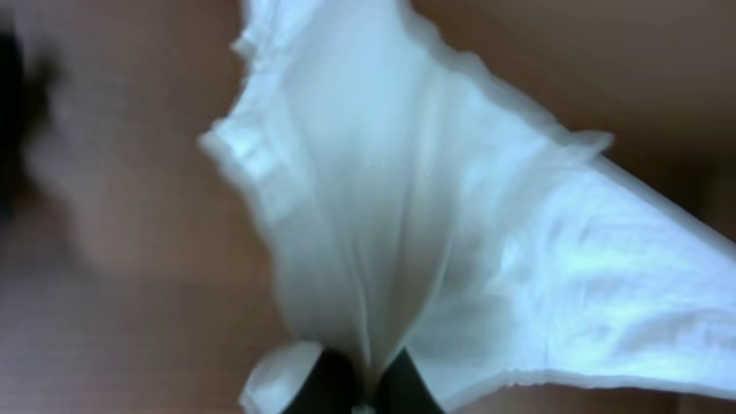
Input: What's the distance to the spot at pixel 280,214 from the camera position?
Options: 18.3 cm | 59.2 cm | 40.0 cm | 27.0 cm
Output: 40.0 cm
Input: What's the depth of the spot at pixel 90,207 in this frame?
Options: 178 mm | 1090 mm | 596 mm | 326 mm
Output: 326 mm
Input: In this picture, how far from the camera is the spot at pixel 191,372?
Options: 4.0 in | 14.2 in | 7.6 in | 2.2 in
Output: 14.2 in
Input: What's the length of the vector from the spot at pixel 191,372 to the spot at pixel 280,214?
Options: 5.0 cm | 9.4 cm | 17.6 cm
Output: 17.6 cm
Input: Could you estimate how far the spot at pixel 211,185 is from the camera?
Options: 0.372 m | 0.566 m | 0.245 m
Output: 0.372 m
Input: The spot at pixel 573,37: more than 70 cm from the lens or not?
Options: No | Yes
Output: No
